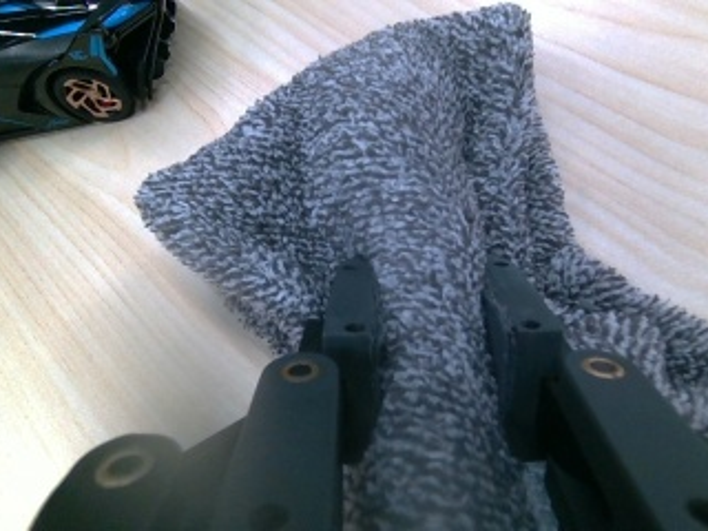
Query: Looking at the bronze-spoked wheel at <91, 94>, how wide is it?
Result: 0.9 in.
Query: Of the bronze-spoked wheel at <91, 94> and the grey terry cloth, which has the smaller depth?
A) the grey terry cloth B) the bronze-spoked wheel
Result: A) the grey terry cloth
